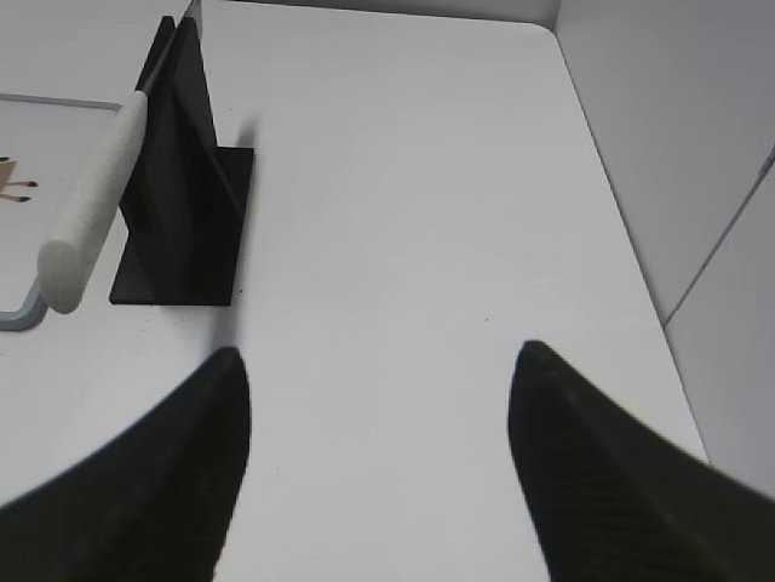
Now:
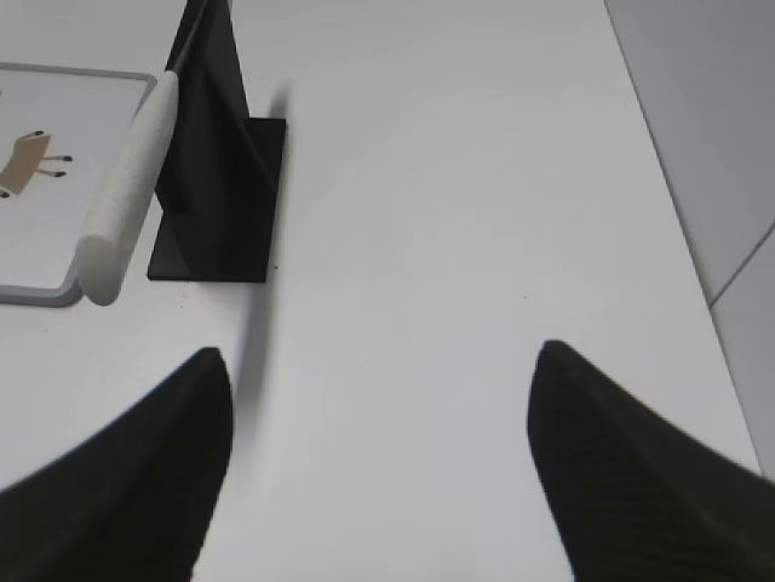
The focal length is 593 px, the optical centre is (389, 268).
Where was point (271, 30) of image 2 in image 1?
[240, 66]
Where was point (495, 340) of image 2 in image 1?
[460, 359]
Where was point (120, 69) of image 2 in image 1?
[88, 100]
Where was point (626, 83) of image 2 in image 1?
[579, 120]
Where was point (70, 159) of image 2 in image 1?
[35, 185]
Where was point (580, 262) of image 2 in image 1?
[540, 285]
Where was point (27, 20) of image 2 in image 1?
out of view
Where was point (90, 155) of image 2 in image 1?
[54, 178]
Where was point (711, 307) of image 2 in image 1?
[664, 326]
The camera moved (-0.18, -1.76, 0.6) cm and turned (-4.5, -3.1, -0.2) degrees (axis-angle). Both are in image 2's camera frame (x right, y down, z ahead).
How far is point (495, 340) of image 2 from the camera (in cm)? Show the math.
Same point in image 1: (460, 359)
Lens distortion: small
Without the rotation = (460, 359) rotated by (4.5, 3.1, 0.2) degrees = (492, 313)
Disparity in y = 313 - 340 = -27 px
Pixels from centre = 313 - 268 = 45 px
Depth = (focal length * move down - pixels from centre * move ahead) / disparity = (593 * (-1.76) - 45 * 0.6) / (-27) = (-1043.68 - 27) / (-27) = -1070.68 / (-27) = 39.7 cm
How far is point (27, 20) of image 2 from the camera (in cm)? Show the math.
Same point in image 1: out of view, so can't triangulate
Estimated depth: about 53.5 cm
